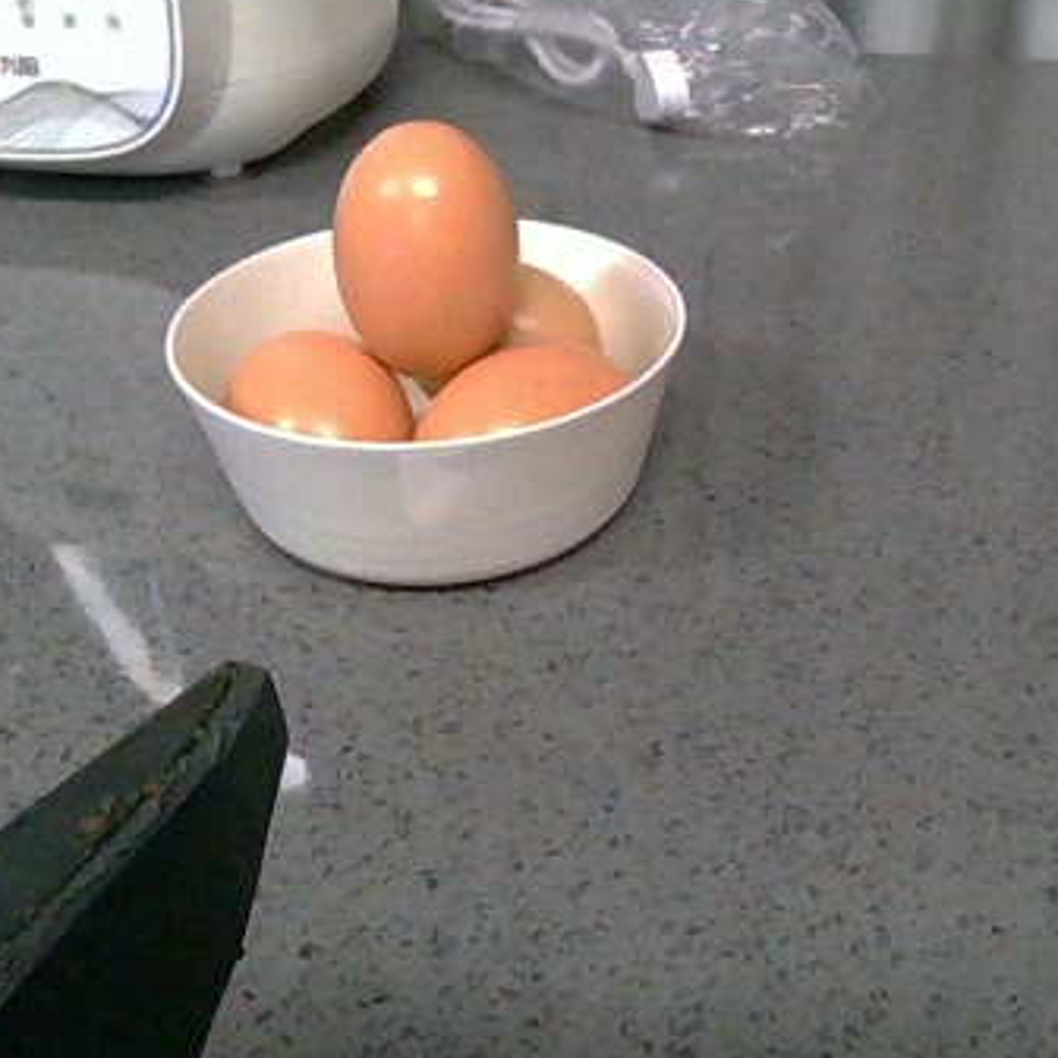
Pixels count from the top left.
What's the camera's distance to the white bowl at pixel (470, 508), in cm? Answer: 26 centimetres
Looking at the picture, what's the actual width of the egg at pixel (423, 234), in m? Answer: 0.04 metres
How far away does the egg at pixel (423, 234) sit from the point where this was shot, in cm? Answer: 28 centimetres
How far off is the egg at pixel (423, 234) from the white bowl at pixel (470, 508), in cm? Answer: 6 centimetres
